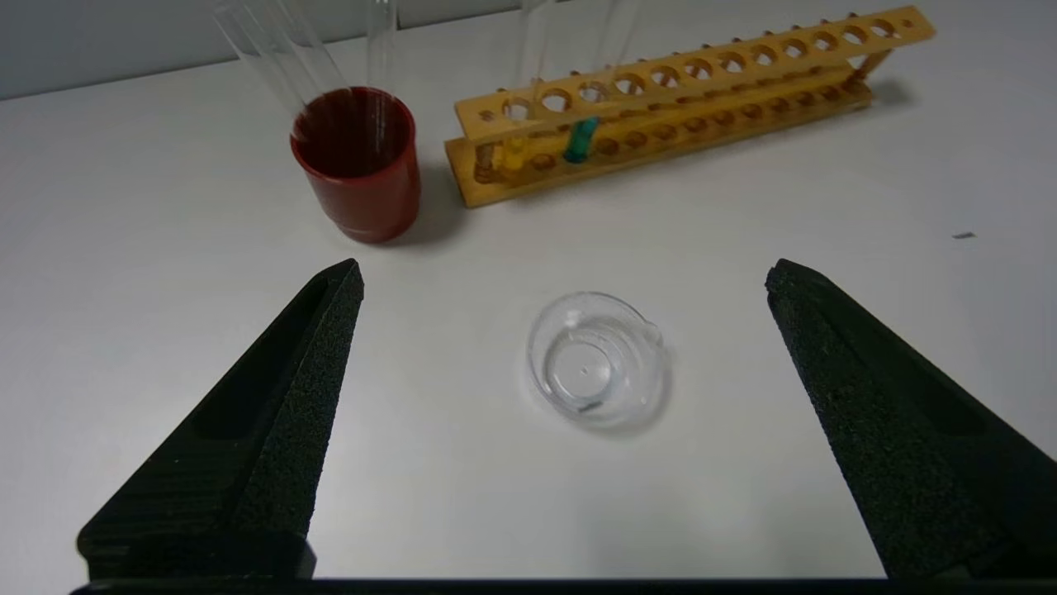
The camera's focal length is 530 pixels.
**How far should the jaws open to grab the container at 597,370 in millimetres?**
107

